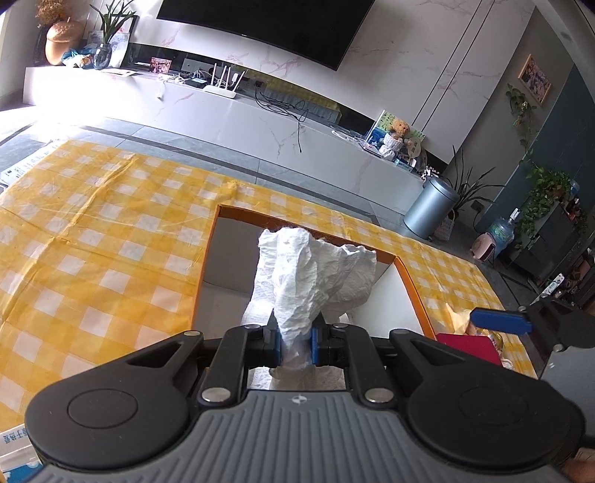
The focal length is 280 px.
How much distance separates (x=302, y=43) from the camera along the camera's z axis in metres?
1.269

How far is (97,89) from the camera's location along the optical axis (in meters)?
1.144

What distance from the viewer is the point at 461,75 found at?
4.710 ft

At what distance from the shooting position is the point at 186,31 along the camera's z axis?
1.220 m

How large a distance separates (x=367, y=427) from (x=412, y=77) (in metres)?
1.986

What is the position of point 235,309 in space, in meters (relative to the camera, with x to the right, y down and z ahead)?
(-0.068, 0.067, 0.293)

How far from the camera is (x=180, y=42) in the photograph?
1268mm

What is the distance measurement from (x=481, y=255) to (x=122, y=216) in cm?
242.5

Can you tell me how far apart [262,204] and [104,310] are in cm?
31.9

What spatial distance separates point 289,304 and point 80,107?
1.975 meters

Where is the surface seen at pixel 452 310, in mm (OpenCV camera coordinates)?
(299, 122, 473)

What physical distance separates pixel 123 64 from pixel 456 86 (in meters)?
2.292

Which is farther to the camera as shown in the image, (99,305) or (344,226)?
(344,226)

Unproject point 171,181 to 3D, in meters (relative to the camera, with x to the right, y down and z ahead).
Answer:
(-0.212, -0.112, 0.422)

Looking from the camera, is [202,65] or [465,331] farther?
[202,65]

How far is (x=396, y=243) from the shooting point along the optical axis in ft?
1.904

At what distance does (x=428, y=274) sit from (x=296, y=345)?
20.49 inches

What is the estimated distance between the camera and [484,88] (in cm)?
147.5

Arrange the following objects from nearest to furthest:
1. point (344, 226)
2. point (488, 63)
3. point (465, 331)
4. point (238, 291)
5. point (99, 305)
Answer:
point (99, 305) → point (238, 291) → point (465, 331) → point (344, 226) → point (488, 63)

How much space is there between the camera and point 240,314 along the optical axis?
0.951 ft

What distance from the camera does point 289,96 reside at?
158.4 cm

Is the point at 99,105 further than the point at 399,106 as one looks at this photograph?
No

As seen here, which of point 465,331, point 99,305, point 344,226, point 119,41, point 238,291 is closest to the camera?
point 99,305
